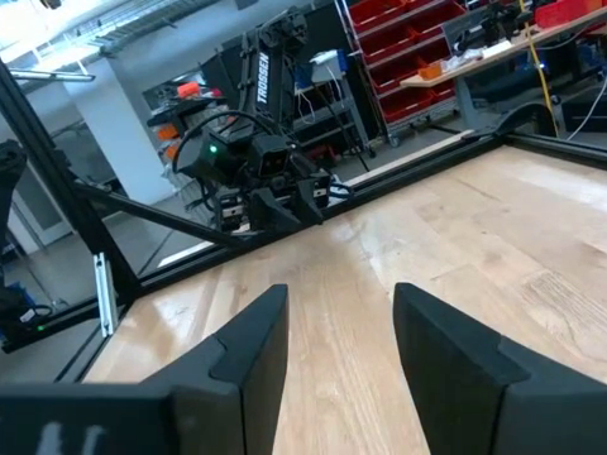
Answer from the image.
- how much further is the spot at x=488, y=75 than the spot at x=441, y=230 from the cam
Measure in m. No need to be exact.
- Looks like 2.2 m.
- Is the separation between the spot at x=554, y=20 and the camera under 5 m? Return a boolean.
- True
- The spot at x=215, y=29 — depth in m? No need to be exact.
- 4.7 m, roughly.
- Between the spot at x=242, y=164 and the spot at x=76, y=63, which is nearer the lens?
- Going with the spot at x=242, y=164.
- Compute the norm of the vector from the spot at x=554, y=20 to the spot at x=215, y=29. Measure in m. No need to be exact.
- It comes to 3.7 m.
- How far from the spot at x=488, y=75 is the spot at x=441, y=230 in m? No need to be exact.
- Roughly 2.6 m in a straight line.
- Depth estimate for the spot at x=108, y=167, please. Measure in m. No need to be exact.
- Close to 4.9 m.
